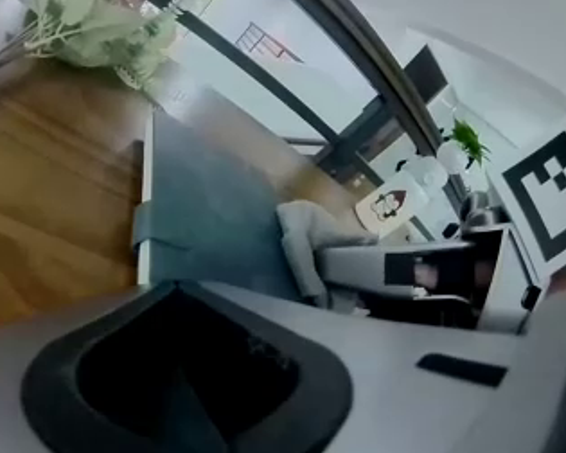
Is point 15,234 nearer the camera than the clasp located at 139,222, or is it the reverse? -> point 15,234
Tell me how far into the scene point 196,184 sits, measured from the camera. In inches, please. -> 6.3
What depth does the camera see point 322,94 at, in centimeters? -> 227.2
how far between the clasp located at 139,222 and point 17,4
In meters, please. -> 0.253
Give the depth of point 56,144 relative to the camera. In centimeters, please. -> 11.0
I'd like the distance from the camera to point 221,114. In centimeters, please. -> 33.8
